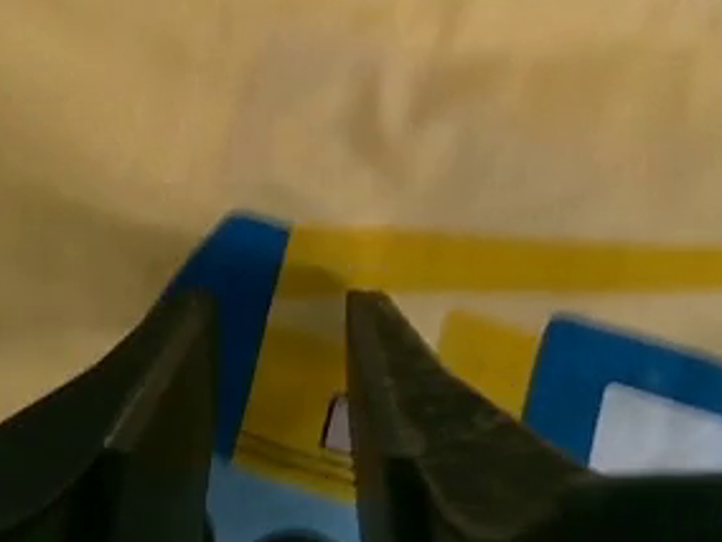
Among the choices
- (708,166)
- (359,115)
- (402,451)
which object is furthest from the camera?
(708,166)

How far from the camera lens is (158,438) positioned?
106 millimetres

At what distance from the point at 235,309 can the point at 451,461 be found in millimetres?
82

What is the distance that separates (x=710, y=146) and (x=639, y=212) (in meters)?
0.02

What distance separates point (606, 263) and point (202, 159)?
7.4 centimetres

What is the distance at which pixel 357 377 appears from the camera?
132mm

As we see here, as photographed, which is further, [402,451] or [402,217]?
[402,217]

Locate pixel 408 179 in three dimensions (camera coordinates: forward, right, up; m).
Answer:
(0.163, 0.008, 0.015)

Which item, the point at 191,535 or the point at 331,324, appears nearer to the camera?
the point at 191,535

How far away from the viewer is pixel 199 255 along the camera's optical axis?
156 millimetres

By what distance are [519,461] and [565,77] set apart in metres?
0.10

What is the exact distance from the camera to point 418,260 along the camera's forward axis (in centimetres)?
16.7

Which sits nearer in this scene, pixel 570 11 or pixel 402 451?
pixel 402 451

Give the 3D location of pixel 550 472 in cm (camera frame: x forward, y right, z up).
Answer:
(8.2, 1.5, -1.6)

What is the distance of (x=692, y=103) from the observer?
0.576ft

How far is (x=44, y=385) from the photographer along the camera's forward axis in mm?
157

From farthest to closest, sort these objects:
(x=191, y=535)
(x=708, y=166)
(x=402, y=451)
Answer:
(x=708, y=166) → (x=191, y=535) → (x=402, y=451)

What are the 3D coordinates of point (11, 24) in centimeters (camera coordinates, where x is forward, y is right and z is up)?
(13.8, -5.0, 3.5)

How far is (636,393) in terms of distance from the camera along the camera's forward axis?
18.6 cm

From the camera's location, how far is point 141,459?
95mm

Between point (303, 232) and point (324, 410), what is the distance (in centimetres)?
3.1

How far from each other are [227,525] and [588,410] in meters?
0.07

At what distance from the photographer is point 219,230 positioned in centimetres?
15.5
